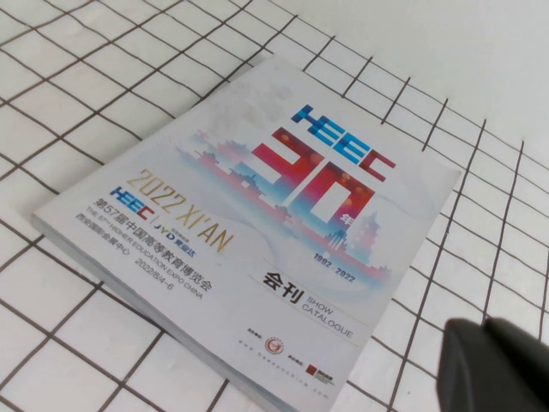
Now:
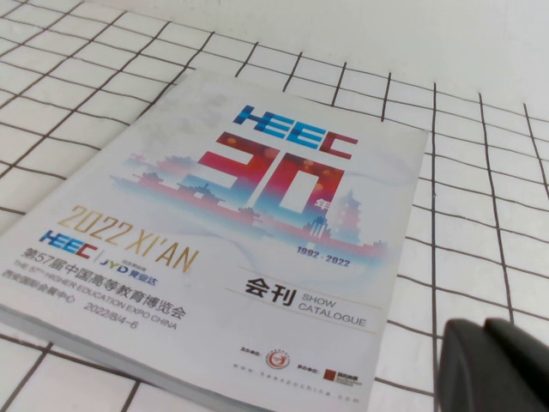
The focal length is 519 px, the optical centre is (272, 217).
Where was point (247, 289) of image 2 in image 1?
[264, 280]
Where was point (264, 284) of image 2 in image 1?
[279, 279]
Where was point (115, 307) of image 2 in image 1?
[158, 268]
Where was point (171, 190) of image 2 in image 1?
[224, 173]
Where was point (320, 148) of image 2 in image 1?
[360, 164]
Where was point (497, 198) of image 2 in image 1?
[502, 250]
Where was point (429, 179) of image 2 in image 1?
[447, 217]
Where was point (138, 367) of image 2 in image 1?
[165, 321]
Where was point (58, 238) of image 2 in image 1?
[125, 195]
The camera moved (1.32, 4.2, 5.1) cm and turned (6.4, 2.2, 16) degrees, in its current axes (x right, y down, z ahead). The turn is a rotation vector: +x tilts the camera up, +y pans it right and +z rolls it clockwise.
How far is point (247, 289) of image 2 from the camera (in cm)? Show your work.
Match in image 1: (264, 280)
Lens distortion: small
Without the rotation = (264, 280) rotated by (-6.4, -2.2, -16) degrees = (270, 342)
Parallax in y = 342 - 289 = 53 px
Pixels from centre = 342 - 217 = 125 px
Depth = (focal length * move down - pixels from centre * move ahead) / parallax = (519 * 4.2 - 125 * 5.1) / 53 = (2179.8 - 637.5) / 53 = 1542.3 / 53 = 29.1 cm
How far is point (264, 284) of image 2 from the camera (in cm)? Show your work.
Match in image 1: (279, 279)
Lens distortion: small
Without the rotation = (279, 279) rotated by (-6.4, -2.2, -16) degrees = (285, 336)
Parallax in y = 336 - 284 = 52 px
Pixels from centre = 336 - 217 = 119 px
Depth = (focal length * move down - pixels from centre * move ahead) / parallax = (519 * 4.2 - 119 * 5.1) / 52 = (2179.8 - 606.9) / 52 = 1572.9 / 52 = 30.2 cm
